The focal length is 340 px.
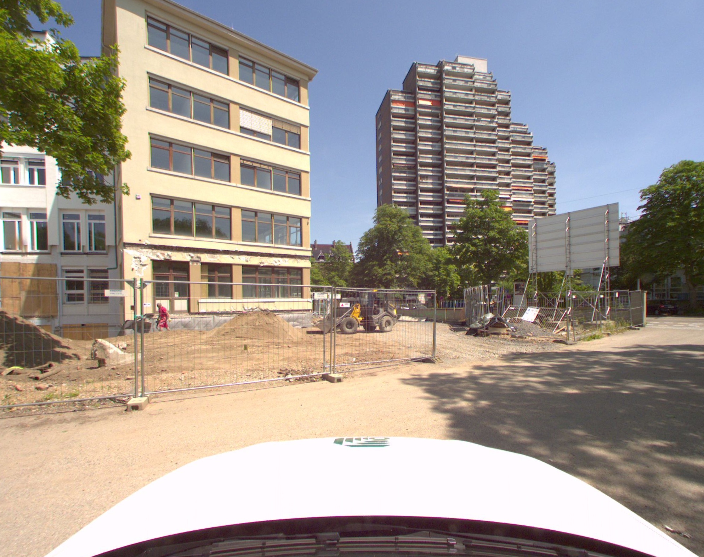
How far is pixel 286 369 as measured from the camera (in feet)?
26.5

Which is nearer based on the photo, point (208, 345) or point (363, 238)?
point (208, 345)

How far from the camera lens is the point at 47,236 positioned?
25675 mm

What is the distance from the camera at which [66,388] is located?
21.7 ft

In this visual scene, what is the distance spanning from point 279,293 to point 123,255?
10.7 m

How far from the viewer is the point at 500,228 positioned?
1122 inches

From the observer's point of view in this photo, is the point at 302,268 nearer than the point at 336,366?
No

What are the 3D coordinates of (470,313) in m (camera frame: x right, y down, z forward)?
(7.44, 2.19, 21.23)

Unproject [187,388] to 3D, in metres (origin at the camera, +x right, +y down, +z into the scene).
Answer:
(-2.77, 1.84, 5.73)

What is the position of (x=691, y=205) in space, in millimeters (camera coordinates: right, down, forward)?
(29156, -6147, 29614)

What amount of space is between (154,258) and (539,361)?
2261 cm

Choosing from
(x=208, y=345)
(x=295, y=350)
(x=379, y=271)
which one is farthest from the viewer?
(x=379, y=271)

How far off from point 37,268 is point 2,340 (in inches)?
830

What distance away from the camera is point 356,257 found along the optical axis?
42556 millimetres

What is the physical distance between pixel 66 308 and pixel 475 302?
2888 cm

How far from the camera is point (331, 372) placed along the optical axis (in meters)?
7.31

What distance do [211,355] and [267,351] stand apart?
173cm

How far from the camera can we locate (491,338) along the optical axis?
15.0m

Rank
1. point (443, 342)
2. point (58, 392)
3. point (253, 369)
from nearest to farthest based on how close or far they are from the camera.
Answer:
point (58, 392), point (253, 369), point (443, 342)

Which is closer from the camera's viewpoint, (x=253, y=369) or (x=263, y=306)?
(x=253, y=369)

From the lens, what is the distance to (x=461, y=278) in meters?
64.1

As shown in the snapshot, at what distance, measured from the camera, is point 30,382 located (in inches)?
267

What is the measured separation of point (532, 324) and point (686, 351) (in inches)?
299
